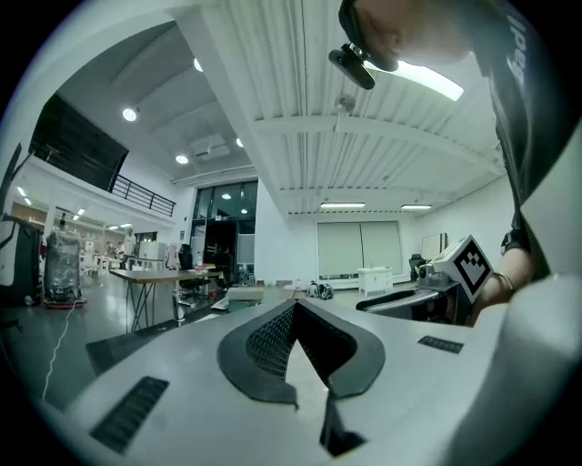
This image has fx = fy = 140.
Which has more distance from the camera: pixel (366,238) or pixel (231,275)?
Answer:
Measured from the camera, the farther of pixel (231,275) and pixel (366,238) is pixel (366,238).
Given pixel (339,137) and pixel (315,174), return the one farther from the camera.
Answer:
Ranking pixel (339,137) and pixel (315,174) by depth, the farther comes out as pixel (315,174).
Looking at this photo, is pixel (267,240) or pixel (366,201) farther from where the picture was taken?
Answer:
Between pixel (267,240) and pixel (366,201), the more distant from the lens is pixel (267,240).
